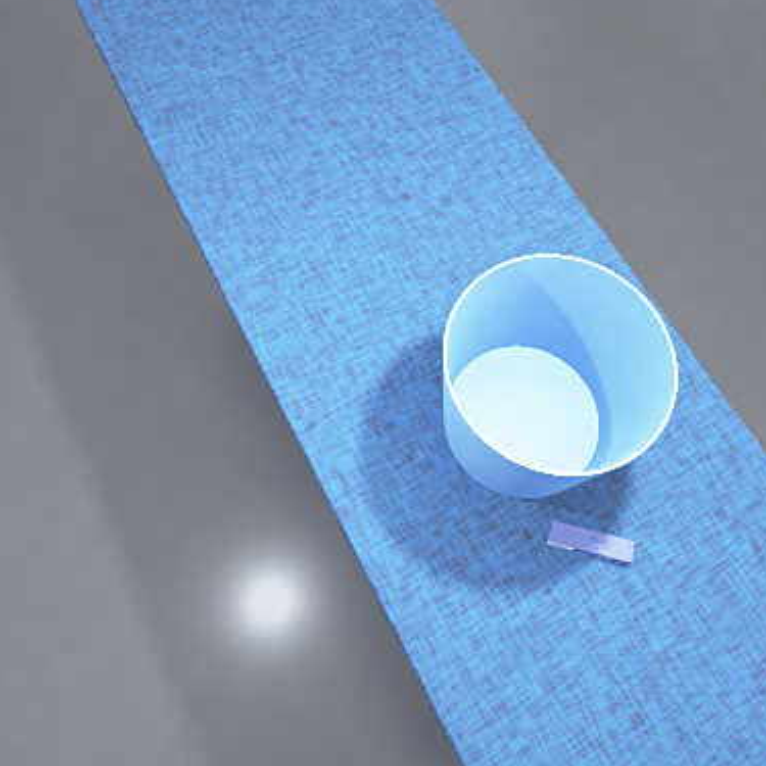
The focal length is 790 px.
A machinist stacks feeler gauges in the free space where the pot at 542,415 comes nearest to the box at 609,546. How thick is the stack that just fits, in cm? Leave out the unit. 2.8
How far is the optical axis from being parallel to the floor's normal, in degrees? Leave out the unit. 21
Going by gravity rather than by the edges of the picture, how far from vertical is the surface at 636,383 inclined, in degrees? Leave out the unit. 6
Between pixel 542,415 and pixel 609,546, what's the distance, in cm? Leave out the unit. 17.5
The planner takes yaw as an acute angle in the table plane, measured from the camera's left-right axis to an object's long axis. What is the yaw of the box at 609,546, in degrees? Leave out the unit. 15
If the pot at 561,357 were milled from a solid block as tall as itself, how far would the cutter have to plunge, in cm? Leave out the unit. 19.8
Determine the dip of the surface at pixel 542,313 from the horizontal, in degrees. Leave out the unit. 84
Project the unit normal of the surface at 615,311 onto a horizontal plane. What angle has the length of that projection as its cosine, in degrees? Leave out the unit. 6
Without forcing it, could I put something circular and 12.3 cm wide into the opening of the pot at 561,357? Yes.
